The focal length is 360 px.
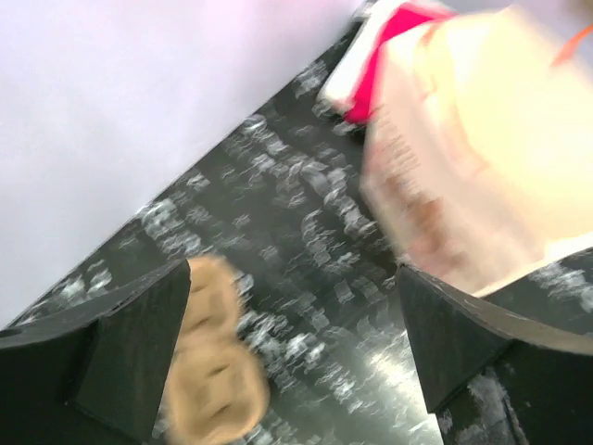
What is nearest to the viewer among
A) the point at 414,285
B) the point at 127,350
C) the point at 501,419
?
the point at 501,419

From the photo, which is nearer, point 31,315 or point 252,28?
point 252,28

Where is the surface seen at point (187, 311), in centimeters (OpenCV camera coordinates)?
(-14.5, 11.2, 47.4)

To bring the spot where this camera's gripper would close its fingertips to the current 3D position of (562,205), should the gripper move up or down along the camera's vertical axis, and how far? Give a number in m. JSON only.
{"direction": "up", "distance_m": 0.033}

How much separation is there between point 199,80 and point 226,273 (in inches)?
10.23

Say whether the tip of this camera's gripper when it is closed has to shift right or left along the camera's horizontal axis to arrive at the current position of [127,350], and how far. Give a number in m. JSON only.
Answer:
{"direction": "left", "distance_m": 0.044}

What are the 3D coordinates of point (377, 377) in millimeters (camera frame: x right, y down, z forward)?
(102, 195, 461)

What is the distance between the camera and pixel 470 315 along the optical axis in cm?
9.1

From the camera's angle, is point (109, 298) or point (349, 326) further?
point (349, 326)

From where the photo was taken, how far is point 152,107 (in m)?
0.45

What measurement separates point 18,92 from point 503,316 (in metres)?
0.41

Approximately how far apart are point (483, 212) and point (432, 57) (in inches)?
5.27

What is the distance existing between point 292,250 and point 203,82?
263 mm

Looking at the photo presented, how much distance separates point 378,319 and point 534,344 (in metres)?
0.43

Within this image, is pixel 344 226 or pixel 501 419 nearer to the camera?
pixel 501 419

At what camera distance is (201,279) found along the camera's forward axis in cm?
46.9

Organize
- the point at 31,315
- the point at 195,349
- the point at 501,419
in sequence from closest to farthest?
the point at 501,419
the point at 195,349
the point at 31,315

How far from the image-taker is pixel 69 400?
0.235 ft

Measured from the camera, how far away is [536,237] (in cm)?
23.8

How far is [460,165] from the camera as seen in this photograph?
0.898ft

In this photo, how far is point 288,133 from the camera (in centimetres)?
59.7

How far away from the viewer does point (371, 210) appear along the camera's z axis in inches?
21.25

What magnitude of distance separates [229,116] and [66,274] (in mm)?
347

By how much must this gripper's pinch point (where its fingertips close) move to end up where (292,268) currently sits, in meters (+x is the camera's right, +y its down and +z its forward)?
(-0.006, 0.041, 0.369)

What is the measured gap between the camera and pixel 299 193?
1.833 ft

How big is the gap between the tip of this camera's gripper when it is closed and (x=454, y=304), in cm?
6.7

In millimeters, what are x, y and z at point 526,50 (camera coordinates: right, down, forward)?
(187, -143, 292)
